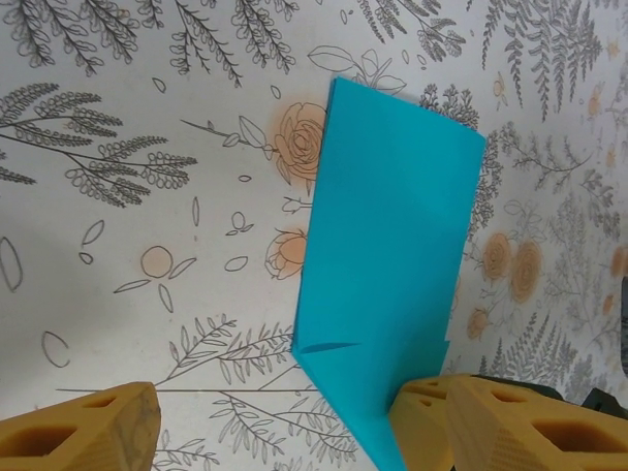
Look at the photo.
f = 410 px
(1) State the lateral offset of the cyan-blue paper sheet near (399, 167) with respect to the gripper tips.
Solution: It's 4.1 centimetres right.
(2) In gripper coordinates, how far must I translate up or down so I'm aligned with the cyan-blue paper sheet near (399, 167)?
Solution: Go 2.9 centimetres up.
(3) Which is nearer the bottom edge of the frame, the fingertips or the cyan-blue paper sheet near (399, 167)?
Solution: The fingertips are closer to the bottom edge than the cyan-blue paper sheet near (399, 167).
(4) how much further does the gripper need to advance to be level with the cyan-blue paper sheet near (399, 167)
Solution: Close to 9.8 centimetres.
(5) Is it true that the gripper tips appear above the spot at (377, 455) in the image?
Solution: Yes.
